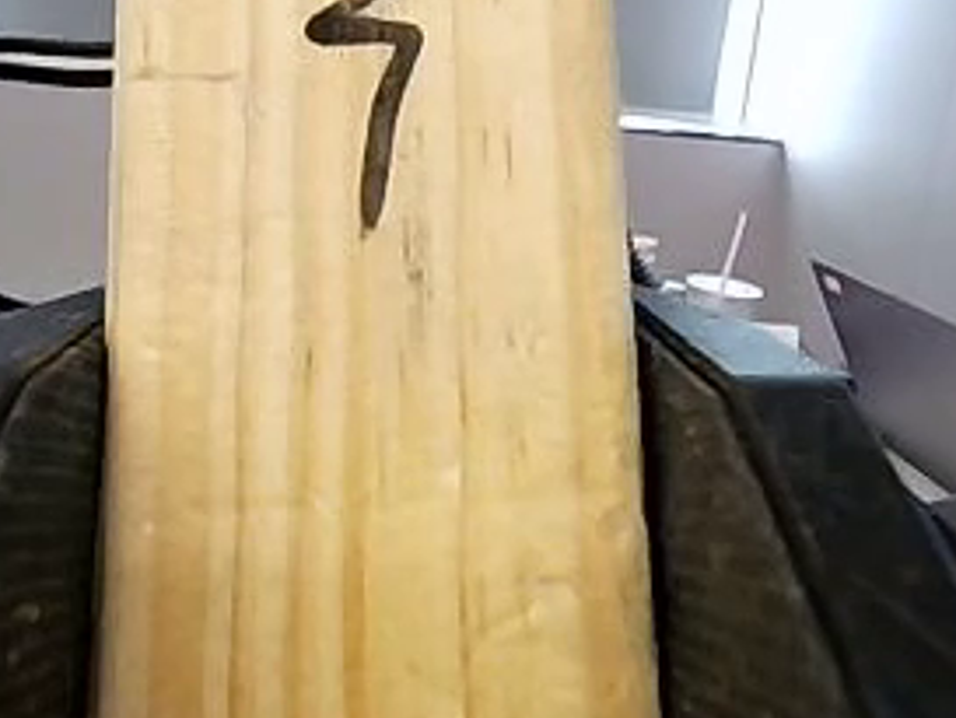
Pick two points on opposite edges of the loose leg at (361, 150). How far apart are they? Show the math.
Real size ≈ 4.0 cm
Endpoints: (113, 150), (621, 150)
Apparent size = 621 - 113 = 508 px
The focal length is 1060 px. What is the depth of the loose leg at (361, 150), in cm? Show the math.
Depth = focal length × real size / apparent size = 1060 × 4.0 / 508 = 8.3 cm
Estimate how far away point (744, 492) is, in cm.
6.9
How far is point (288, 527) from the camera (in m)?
0.075
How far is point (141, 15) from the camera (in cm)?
8.5
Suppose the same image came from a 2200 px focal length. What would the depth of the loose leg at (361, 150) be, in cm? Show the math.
Depth = focal length × real size / apparent size = 2200 × 4.0 / 508 = 17.3 cm
